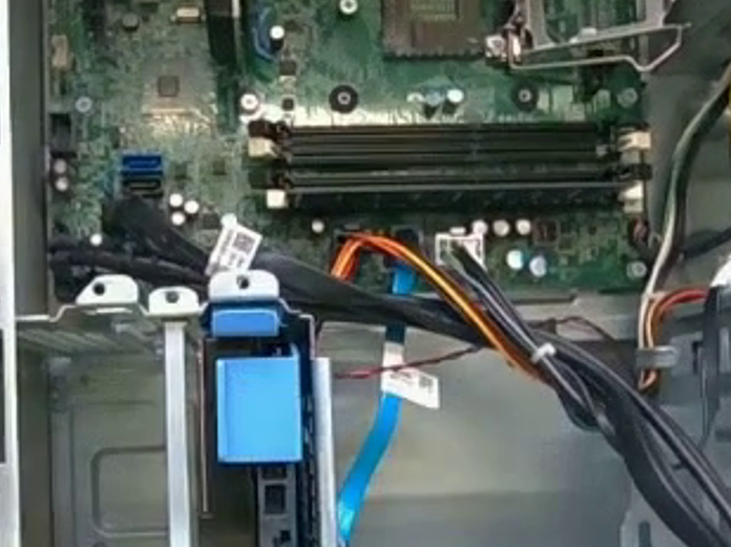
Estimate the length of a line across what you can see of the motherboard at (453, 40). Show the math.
True size ≈ 25.0 cm
Endpoints: (49, 38), (678, 42)
Apparent size = √((678 − 49)² + (42 − 38)²) = 629 px
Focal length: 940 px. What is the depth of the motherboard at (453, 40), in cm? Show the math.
Depth = focal length × true size / apparent size = 940 × 25.0 / 629 = 37.4 cm
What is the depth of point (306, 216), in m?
0.377
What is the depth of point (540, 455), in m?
0.399
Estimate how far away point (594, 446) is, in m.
0.399
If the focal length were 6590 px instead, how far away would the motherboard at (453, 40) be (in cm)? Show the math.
Depth = focal length × true size / apparent size = 6590 × 25.0 / 629 = 261.9 cm
